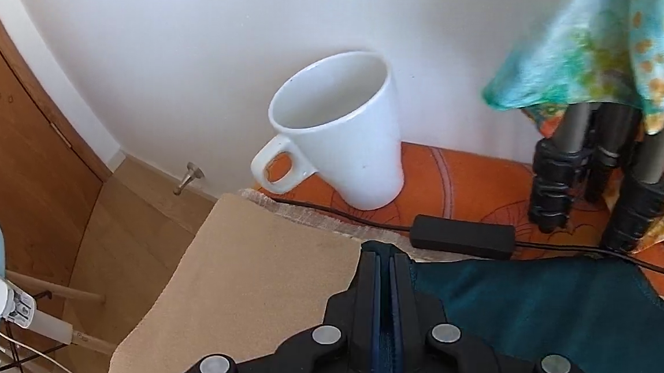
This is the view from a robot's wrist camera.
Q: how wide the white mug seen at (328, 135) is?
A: 8.8 cm.
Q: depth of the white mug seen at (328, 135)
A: 19.9 cm.
